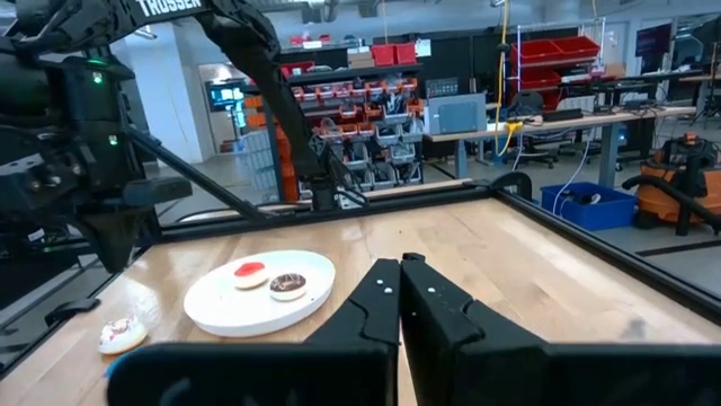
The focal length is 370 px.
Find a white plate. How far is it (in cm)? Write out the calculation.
Pixel: (233, 311)
Endpoints: (186, 312), (334, 275)
Apparent span = sqrt((334 - 186)^2 + (312 - 275)^2) = 153 px
True span ≈ 18.1 cm
Distance = focal length * true span / apparent span = 370 * 18.1 / 153 = 43.8 cm
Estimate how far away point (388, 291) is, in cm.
7.9
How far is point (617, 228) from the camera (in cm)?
209.7
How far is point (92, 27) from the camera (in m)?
0.32
